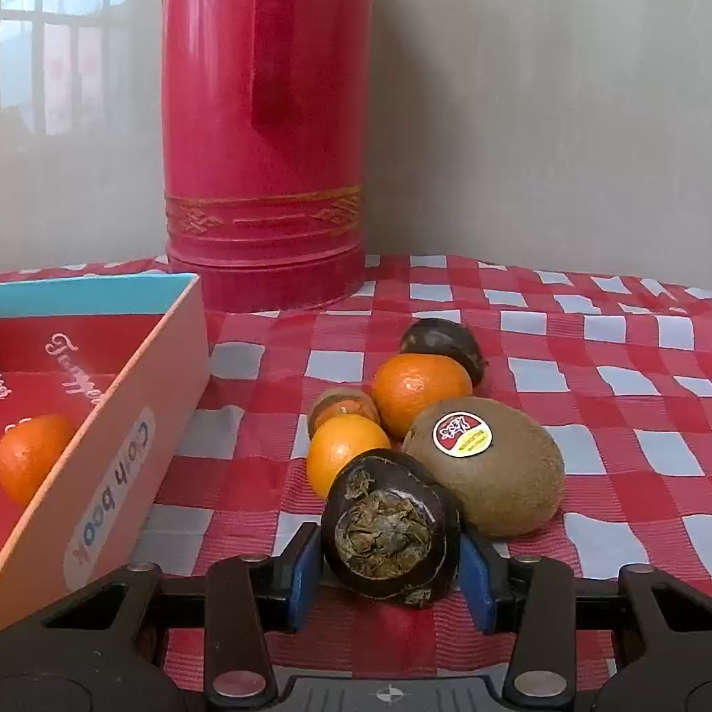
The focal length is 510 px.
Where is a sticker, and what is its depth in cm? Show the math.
Position in the image: (462, 435)
Edge pixels: (433, 434), (491, 434)
Apparent size = 491 - 433 = 58 px
Physical size: about 1.9 cm
Distance from the camera = focal length * physical size / apparent size = 510 * 1.9 / 58 = 16.7 cm
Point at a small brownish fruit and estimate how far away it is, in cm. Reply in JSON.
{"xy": [344, 408], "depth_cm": 19.5}
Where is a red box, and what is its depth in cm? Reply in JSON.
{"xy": [130, 440], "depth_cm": 15.7}
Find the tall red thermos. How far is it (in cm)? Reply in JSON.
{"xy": [264, 118], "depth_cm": 25.2}
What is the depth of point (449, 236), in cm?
45.1
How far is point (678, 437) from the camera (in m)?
0.24
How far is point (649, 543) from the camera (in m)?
0.18
